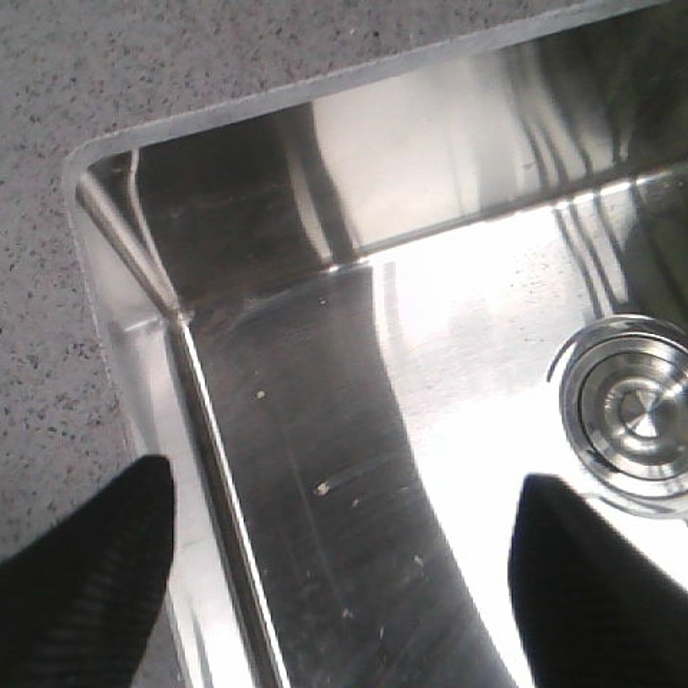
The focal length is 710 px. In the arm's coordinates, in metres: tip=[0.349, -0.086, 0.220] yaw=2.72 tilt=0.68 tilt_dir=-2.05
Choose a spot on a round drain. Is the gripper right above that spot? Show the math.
Round drain: pixel (645, 416)
Going straight down, the gripper lands at: (268, 519)
Gap right in the image ≈ 0.242 m
Gap up in the image ≈ 0.067 m
Image right, in the arm's axes = (cos(yaw), sin(yaw)) = (cos(2.72), sin(2.72)) = (-0.912, 0.409)
Image up, in the arm's axes = (-sin(yaw), cos(yaw)) = (-0.409, -0.912)
Move = gap right * image right + gap up * image up = 0.242 * (-0.912, 0.409) + 0.067 * (-0.409, -0.912) = (-0.248, 0.038) m
Target = tip + move = (0.349, -0.086) + (-0.248, 0.038) = (0.101, -0.048) m
Length of the move = sqrt((-0.248)^2 + 0.038^2) = 0.251 m
Lined up (within 0.02 m)? 0.251 >= 0.02, so no
